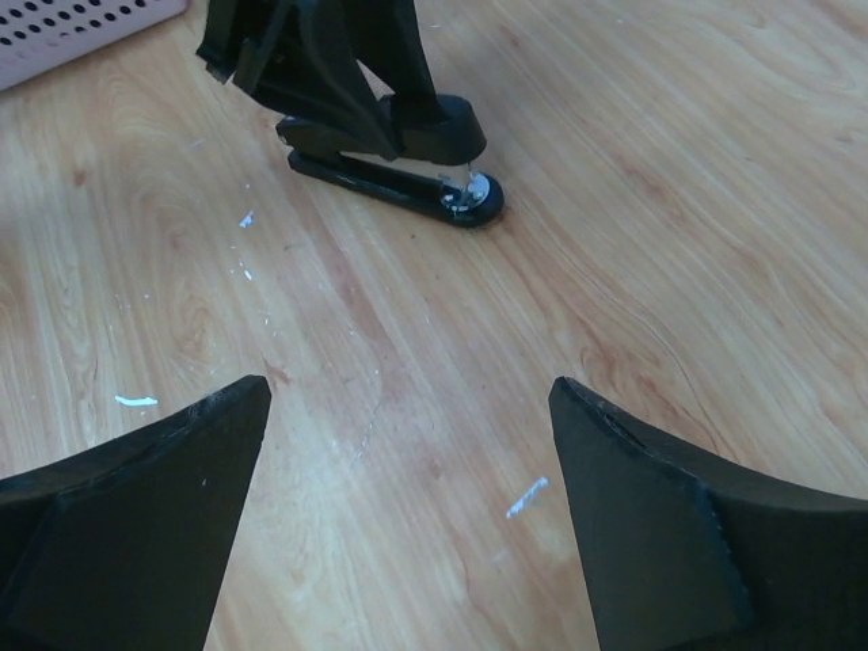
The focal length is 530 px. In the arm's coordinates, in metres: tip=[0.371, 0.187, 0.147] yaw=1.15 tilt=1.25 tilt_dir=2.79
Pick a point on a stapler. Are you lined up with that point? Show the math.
Stapler: at (372, 148)
Going straight down, the gripper lands at: (475, 452)
Offset right in the image ≈ -0.040 m
Offset up in the image ≈ 0.148 m
Image right, in the arm's axes = (cos(yaw), sin(yaw)) = (cos(1.15), sin(1.15)) = (0.408, 0.913)
Image up, in the arm's axes = (-sin(yaw), cos(yaw)) = (-0.913, 0.408)
Move = offset right × image right + offset up × image up = -0.040 × (0.408, 0.913) + 0.148 × (-0.913, 0.408) = (-0.151, 0.024) m
Target = tip + move = (0.371, 0.187) + (-0.151, 0.024) = (0.220, 0.211) m
Distance to move = √((-0.151)² + 0.024²) = 0.153 m
Lined up (within 0.02 m)? 0.153 ≥ 0.02, so no
